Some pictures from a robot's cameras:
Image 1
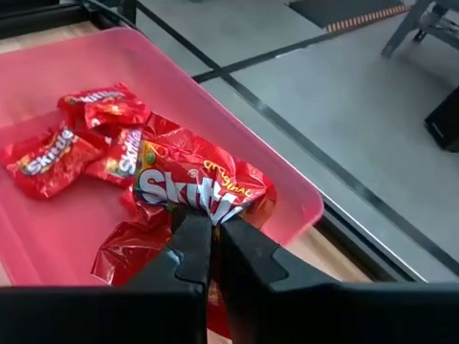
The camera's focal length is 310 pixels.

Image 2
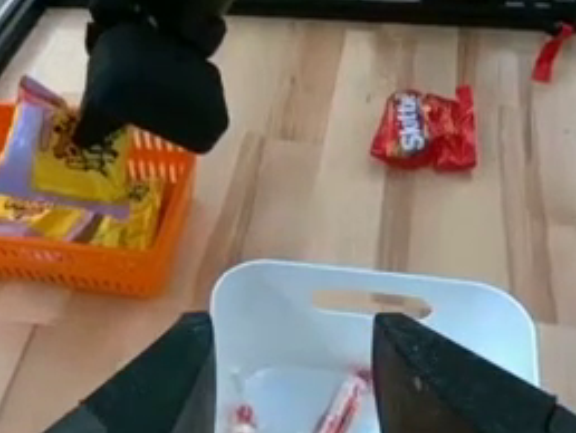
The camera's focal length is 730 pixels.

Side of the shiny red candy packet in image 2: right.
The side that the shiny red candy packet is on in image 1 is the left.
